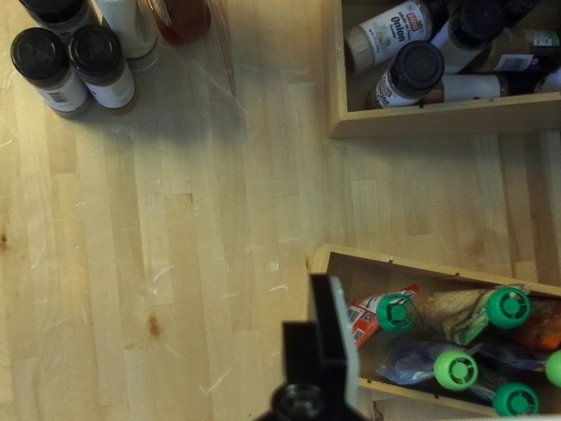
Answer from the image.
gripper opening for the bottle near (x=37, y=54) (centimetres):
4
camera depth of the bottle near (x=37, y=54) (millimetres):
478
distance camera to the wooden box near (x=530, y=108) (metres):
0.54
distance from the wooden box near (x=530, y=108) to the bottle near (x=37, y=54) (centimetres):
45
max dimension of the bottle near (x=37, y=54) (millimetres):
86
